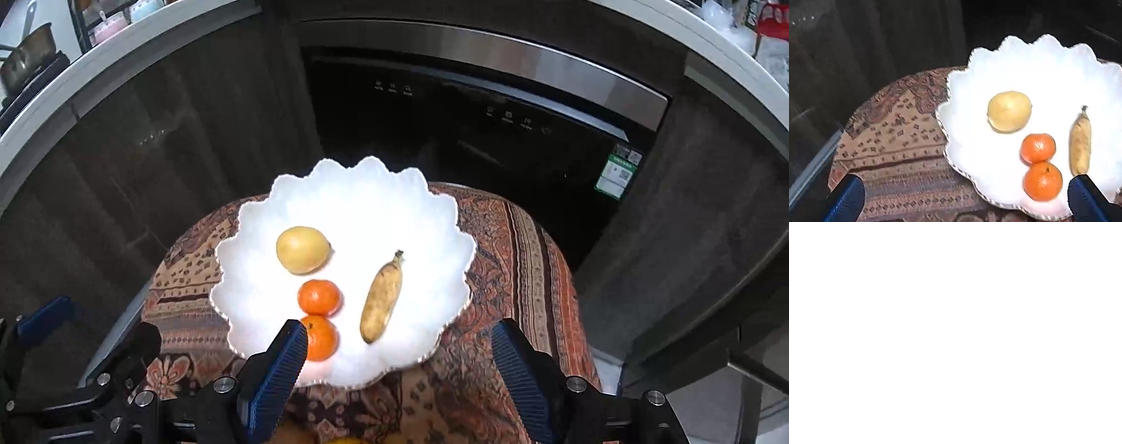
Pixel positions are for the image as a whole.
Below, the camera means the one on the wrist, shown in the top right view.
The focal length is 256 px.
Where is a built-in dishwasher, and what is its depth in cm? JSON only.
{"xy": [1086, 0], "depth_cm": 43.8}
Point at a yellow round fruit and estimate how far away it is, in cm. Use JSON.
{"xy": [1009, 111], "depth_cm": 32.6}
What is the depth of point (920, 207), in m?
0.300
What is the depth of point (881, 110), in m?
0.409
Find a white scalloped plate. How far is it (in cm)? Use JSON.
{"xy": [1107, 88], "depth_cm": 34.5}
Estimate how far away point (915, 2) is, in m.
0.523
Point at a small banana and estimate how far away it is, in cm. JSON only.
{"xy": [1081, 141], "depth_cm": 30.6}
